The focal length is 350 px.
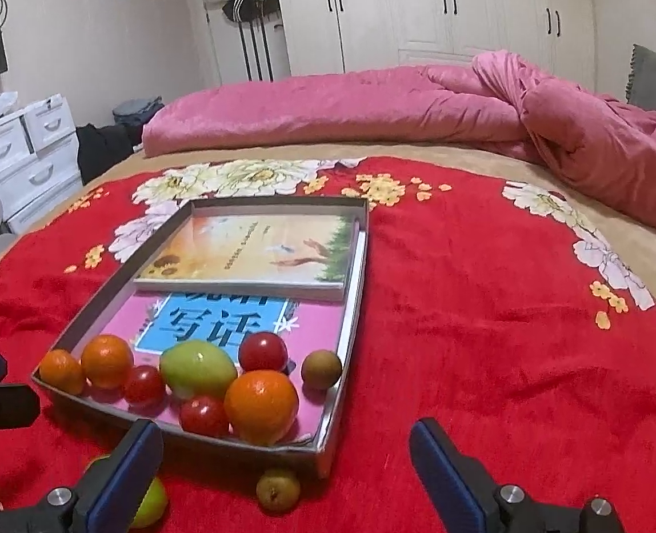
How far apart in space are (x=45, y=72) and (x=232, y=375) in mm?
2216

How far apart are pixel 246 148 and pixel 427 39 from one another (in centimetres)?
215.7

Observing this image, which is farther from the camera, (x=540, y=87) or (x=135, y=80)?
(x=135, y=80)

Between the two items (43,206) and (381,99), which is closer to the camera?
(381,99)

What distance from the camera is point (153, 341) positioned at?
0.25 metres

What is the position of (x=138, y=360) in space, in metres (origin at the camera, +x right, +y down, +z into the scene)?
(-0.146, 0.069, 0.235)

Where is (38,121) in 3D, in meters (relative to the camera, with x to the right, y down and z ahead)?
(-1.189, -0.702, 1.029)

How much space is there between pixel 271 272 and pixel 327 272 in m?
0.05

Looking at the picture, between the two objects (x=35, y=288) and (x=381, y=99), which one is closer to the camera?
(x=35, y=288)

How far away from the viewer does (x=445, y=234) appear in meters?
0.35

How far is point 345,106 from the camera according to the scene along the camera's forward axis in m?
0.71

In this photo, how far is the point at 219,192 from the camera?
49.2 cm

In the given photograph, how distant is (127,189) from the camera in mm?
547

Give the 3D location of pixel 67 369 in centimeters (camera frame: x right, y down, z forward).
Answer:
(-18.2, 6.6, 18.8)

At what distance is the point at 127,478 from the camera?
6.8 cm

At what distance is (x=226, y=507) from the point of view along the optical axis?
0.489 ft

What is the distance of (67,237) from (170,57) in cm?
280.6

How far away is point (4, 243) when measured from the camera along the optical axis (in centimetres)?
89.1

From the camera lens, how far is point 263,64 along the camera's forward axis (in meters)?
2.92

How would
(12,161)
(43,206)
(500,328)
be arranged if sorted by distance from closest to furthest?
(500,328) < (12,161) < (43,206)

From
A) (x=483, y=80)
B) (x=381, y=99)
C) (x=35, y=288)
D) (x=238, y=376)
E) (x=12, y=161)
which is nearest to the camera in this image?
(x=238, y=376)

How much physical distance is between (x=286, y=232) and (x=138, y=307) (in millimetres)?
170

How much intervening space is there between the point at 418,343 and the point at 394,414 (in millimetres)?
60
